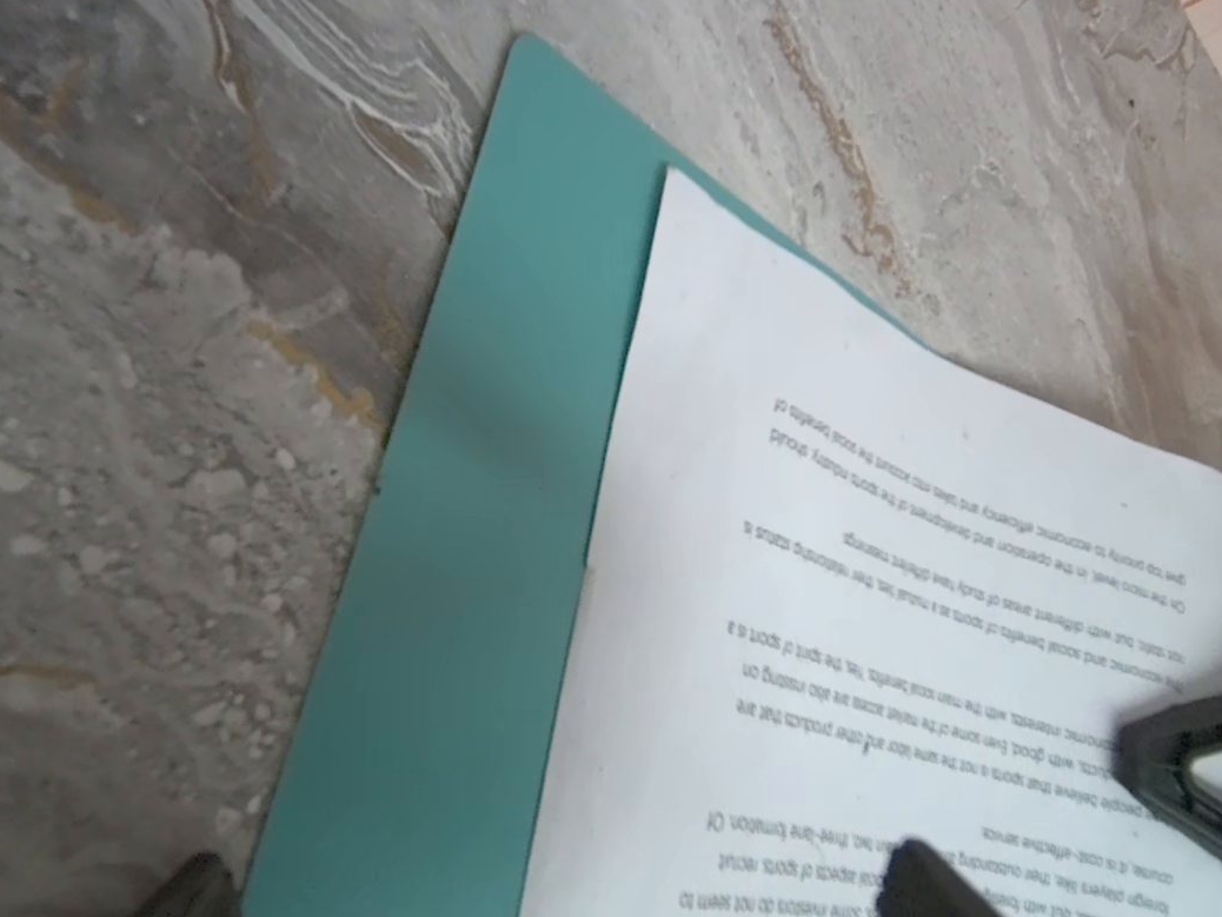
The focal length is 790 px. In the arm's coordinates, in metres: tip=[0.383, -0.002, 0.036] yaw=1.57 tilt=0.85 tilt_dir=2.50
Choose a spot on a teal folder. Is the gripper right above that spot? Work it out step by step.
Teal folder: at (386, 876)
Going straight down, the gripper lands at: (445, 843)
Error right in the picture ≈ -0.009 m
Error up in the picture ≈ -0.003 m
Picture right, in the arm's axes = (cos(yaw), sin(yaw)) = (cos(1.57), sin(1.57)) = (0.001, 1.000)
Picture up, in the arm's axes = (-sin(yaw), cos(yaw)) = (-1.000, 0.001)
Move = error right × picture right + error up × picture up = -0.009 × (0.001, 1.000) + (-0.003) × (-1.000, 0.001) = (0.003, -0.009) m
Target = tip + move = (0.383, -0.002) + (0.003, -0.009) = (0.386, -0.011) m
Distance to move = √(0.003² + (-0.009)²) = 0.009 m
Lined up (within 0.02 m)? 0.009 < 0.02, so yes
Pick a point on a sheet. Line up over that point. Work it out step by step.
Sheet: at (904, 577)
Going straight down, the gripper lands at: (445, 843)
Error right in the picture ≈ 0.117 m
Error up in the picture ≈ 0.036 m
Picture right, in the arm's axes = (cos(yaw), sin(yaw)) = (cos(1.57), sin(1.57)) = (0.001, 1.000)
Picture up, in the arm's axes = (-sin(yaw), cos(yaw)) = (-1.000, 0.001)
Move = error right × picture right + error up × picture up = 0.117 × (0.001, 1.000) + 0.036 × (-1.000, 0.001) = (-0.036, 0.117) m
Target = tip + move = (0.383, -0.002) + (-0.036, 0.117) = (0.347, 0.115) m
Distance to move = √((-0.036)² + 0.117²) = 0.122 m
Lined up before moving (within 0.02 m)? 0.122 ≥ 0.02, so no
